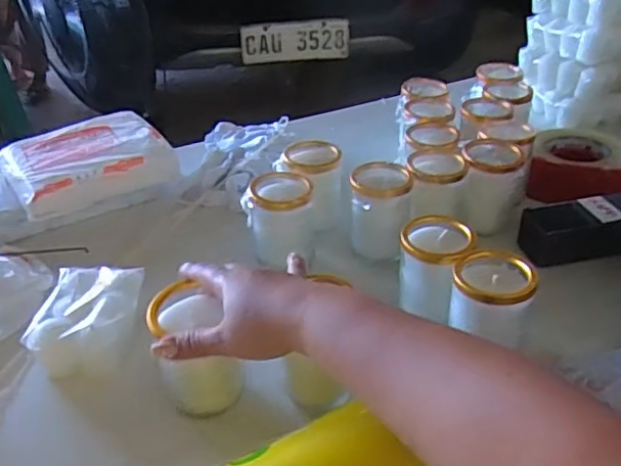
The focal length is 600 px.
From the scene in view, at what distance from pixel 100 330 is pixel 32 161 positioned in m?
0.316

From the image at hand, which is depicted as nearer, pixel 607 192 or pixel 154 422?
pixel 154 422

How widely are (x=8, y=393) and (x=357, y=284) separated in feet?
1.180

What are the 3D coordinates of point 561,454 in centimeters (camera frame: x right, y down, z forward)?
(10.9, 9.6, 26.2)

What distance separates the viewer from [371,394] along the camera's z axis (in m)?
0.346

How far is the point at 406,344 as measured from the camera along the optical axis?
34.5cm

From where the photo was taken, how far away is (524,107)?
2.740 ft

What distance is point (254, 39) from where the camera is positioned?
226.6 centimetres

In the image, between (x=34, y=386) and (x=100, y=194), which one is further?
(x=100, y=194)

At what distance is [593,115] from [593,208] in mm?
328

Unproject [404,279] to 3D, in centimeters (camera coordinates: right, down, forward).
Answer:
(9.0, 4.4, 57.1)

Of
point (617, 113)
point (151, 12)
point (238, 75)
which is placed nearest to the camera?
point (617, 113)

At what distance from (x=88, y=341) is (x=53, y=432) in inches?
3.10

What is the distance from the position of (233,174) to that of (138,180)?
4.75 inches

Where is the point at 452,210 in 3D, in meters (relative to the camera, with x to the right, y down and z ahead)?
(0.162, -0.026, 0.681)

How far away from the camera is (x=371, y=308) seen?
37.8 centimetres

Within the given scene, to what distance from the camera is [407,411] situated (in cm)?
32.8

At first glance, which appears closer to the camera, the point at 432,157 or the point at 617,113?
the point at 432,157

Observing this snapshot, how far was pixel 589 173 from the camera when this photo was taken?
0.702 meters

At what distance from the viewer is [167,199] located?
2.565 feet

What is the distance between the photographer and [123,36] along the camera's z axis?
1.609 metres

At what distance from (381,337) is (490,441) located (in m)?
0.091

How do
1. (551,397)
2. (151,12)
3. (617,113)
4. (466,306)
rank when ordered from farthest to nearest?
(151,12) → (617,113) → (466,306) → (551,397)
